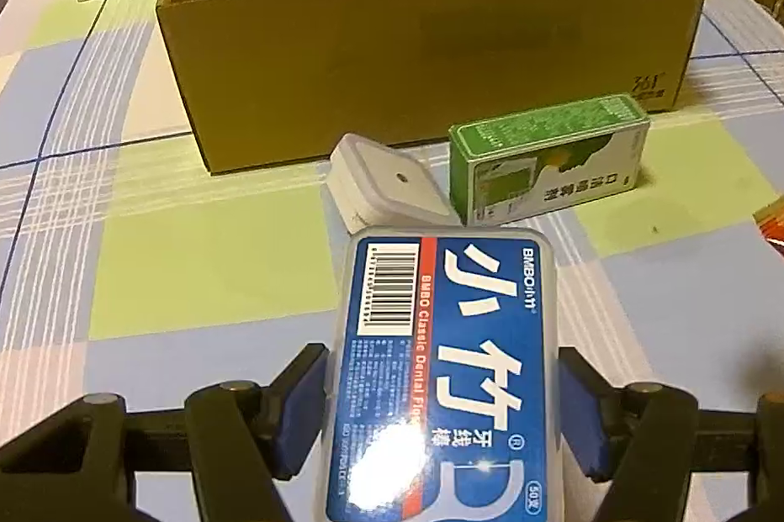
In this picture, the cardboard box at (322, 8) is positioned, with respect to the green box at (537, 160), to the left.
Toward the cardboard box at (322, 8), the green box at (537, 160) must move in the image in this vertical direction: up.
